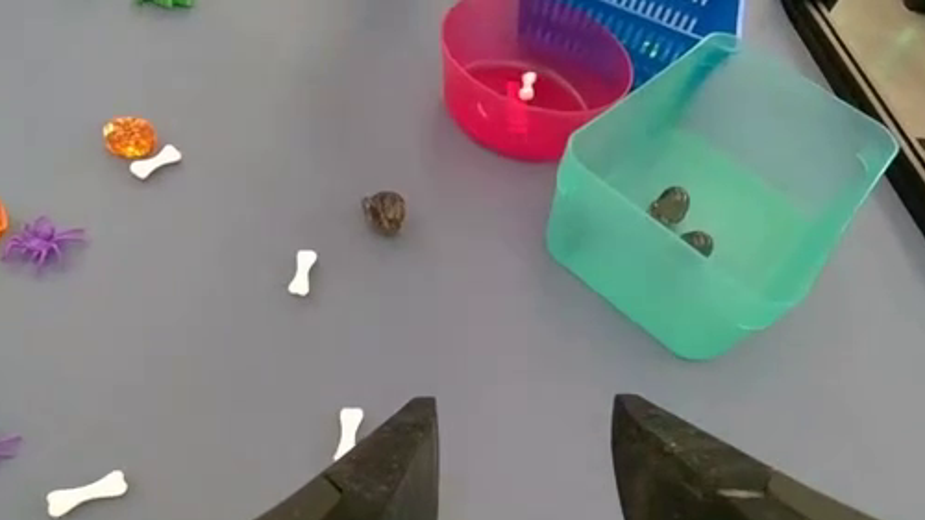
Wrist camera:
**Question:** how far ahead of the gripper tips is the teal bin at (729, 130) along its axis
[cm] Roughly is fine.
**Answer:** Estimated 32 centimetres.

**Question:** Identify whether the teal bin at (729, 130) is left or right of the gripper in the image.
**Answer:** Pretty sure it's right.

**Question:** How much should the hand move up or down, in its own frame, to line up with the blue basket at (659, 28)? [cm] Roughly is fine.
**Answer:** Move the gripper 10 centimetres up.

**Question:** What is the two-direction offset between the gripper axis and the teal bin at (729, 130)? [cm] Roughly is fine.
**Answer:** Shift 16 centimetres right and 4 centimetres up.

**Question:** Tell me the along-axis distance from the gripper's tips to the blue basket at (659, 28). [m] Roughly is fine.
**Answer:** Estimated 0.33 metres.

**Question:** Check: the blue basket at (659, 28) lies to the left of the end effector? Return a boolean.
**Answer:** False

